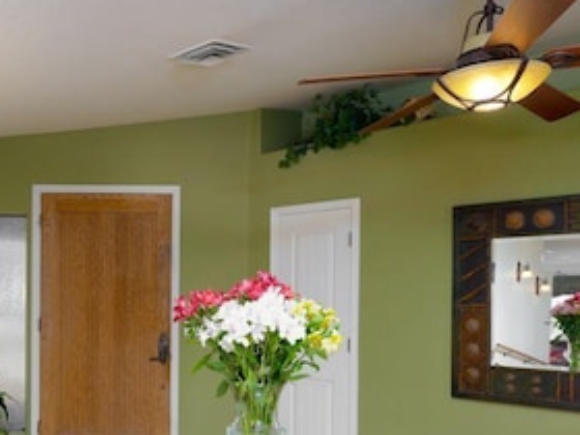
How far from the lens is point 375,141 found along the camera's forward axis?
4049 millimetres

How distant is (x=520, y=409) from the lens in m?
3.46

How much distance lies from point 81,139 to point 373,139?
84.1 inches

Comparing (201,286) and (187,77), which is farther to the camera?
(201,286)

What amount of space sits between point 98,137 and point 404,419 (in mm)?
2970

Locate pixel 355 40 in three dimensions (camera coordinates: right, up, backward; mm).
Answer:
(289, 883, -3294)

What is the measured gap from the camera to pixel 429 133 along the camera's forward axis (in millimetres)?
3890

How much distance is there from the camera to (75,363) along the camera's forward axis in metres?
4.14

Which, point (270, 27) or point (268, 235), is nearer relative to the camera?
point (270, 27)

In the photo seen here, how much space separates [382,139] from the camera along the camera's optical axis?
13.2 ft

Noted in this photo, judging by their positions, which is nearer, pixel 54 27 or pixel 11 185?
pixel 54 27

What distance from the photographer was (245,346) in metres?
1.96

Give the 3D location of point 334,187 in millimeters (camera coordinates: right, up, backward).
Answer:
(262, 180, -4188)

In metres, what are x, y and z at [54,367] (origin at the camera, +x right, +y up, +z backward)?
(-1.80, -1.15, -4.10)

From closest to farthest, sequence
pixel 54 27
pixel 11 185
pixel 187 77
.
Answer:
pixel 54 27 < pixel 187 77 < pixel 11 185

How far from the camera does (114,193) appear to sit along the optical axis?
4.39 meters

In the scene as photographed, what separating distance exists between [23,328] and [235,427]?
2.78 m

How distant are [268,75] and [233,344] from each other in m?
2.16

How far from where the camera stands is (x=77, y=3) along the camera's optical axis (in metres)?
2.38

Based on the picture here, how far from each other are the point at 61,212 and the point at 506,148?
9.83 feet

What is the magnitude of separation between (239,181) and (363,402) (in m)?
1.87

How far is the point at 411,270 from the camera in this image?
386 centimetres

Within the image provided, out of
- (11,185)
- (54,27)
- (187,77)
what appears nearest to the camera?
(54,27)
